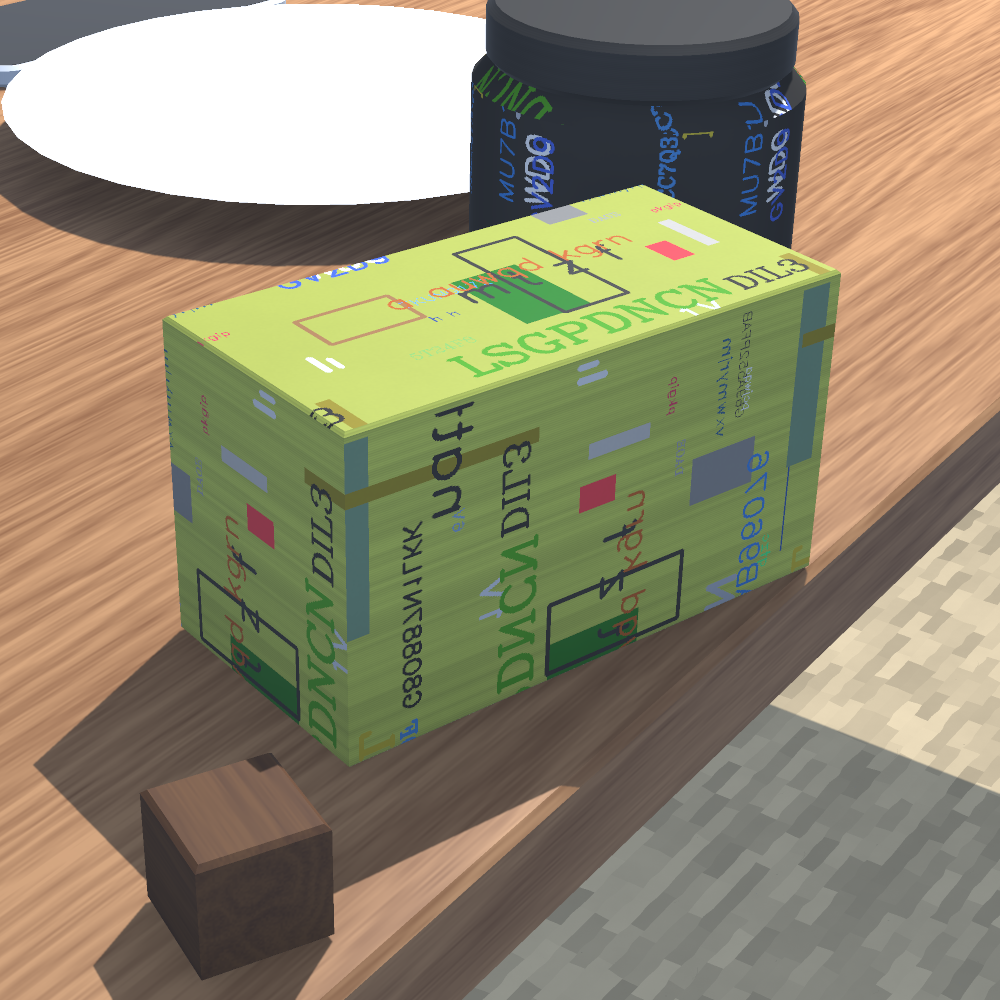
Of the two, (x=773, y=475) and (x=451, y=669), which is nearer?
(x=451, y=669)

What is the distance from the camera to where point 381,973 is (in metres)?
0.364

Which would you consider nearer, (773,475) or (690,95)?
(773,475)

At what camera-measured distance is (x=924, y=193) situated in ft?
2.271

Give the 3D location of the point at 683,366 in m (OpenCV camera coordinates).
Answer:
(0.037, -0.027, 0.424)

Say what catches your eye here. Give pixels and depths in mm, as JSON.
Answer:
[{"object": "box", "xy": [492, 457], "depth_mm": 399}, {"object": "plate", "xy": [262, 104], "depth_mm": 743}]

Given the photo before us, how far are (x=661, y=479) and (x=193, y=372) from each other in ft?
0.324

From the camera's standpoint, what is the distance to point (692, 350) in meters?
0.424

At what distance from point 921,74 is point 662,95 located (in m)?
0.339

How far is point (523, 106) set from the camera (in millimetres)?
508

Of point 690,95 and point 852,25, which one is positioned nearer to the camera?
point 690,95

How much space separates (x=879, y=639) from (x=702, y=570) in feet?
4.819

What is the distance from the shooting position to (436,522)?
0.397 metres

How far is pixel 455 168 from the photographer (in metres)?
0.690

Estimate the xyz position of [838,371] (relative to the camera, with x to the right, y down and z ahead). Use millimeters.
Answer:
(93, -35, 572)

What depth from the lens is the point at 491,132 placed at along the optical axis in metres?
0.519

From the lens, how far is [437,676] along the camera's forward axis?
41.4cm

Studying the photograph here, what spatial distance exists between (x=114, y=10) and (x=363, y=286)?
44.0 centimetres
